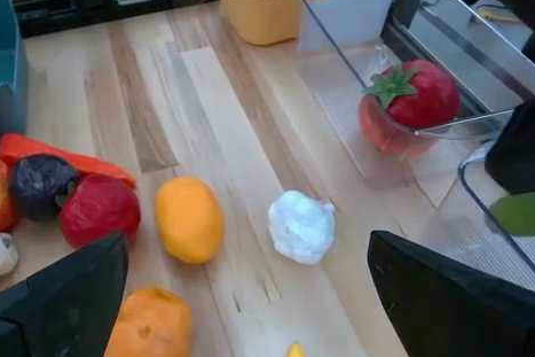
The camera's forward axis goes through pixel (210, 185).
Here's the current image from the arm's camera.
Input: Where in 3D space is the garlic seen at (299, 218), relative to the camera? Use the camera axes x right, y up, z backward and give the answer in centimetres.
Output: (6.9, -2.6, -30.1)
